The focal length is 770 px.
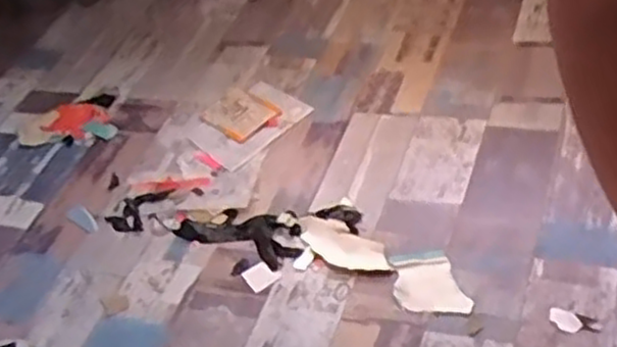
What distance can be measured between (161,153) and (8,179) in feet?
1.21

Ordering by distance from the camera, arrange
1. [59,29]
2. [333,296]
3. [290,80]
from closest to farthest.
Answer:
[333,296]
[290,80]
[59,29]

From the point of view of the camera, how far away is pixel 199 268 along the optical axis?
5.415ft

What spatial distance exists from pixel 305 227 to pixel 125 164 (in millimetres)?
508

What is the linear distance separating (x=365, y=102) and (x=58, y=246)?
0.80 metres

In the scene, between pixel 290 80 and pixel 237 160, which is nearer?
pixel 237 160

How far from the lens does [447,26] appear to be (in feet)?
6.94

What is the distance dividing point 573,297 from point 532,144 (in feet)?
1.34

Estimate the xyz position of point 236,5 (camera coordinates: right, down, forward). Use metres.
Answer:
(-0.211, -0.495, 2.335)

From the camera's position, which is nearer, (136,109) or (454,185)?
(454,185)

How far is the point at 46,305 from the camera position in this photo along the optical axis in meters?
1.66

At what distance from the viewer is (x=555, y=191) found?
158.7 centimetres

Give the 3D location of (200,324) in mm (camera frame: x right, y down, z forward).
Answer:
(-216, 303, 1561)

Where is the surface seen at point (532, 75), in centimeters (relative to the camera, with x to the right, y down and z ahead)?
(54.9, -24.1, 186.8)

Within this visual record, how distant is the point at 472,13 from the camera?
212.5 centimetres

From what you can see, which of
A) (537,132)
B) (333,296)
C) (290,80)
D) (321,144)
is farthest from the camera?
(290,80)

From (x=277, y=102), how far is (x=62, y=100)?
0.58 m

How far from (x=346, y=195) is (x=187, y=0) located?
3.088 feet

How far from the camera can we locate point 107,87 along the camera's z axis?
2.15m

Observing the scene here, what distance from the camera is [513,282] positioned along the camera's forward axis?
1484 mm

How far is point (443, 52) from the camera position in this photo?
203.7 centimetres

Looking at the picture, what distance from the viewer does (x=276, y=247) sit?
1.67 m

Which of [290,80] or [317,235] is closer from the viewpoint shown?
[317,235]
